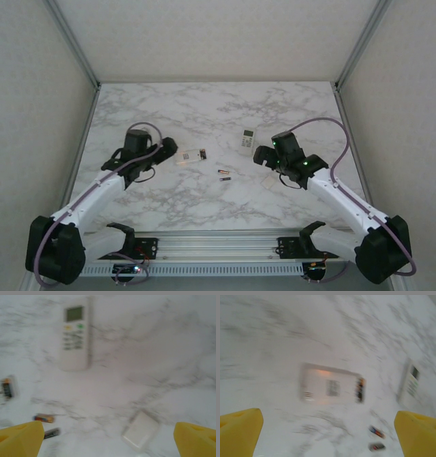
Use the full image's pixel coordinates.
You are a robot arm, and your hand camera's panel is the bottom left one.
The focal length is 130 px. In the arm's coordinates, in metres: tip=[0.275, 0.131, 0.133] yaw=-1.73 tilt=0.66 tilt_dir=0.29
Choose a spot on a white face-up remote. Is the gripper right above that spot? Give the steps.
White face-up remote: at (75, 337)
Spot straight below the gripper: (133, 411)
Offset right in the image ≈ -0.095 m
Offset up in the image ≈ 0.125 m
Image right, in the arm's axes = (cos(yaw), sin(yaw)) = (cos(-1.73), sin(-1.73)) = (-0.159, -0.987)
Image up, in the arm's axes = (-sin(yaw), cos(yaw)) = (0.987, -0.159)
Move = offset right × image right + offset up × image up = -0.095 × (-0.159, -0.987) + 0.125 × (0.987, -0.159) = (0.138, 0.074) m
Goal = tip + move = (0.275, 0.131) + (0.138, 0.074) = (0.413, 0.205) m
Distance to move = √(0.138² + 0.074²) = 0.157 m
Lined up (within 0.02 m)? 0.157 ≥ 0.02, so no
